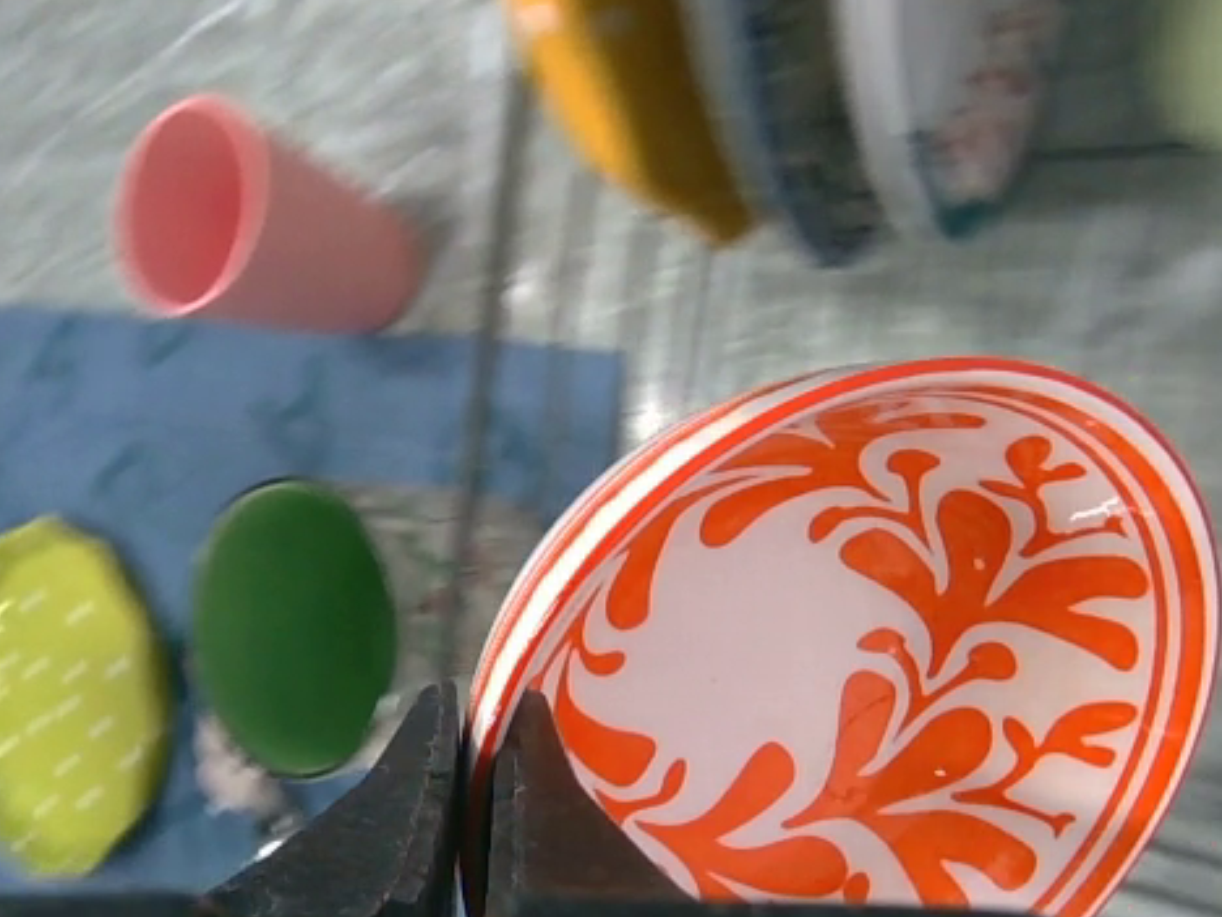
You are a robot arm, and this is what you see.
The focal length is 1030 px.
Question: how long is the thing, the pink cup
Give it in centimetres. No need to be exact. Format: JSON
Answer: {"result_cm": 12}

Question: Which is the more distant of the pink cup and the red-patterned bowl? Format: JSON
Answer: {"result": "pink cup"}

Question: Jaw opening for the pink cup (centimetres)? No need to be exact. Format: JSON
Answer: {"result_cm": 7}

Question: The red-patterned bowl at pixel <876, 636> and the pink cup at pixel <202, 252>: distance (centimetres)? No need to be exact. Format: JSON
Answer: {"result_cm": 34}

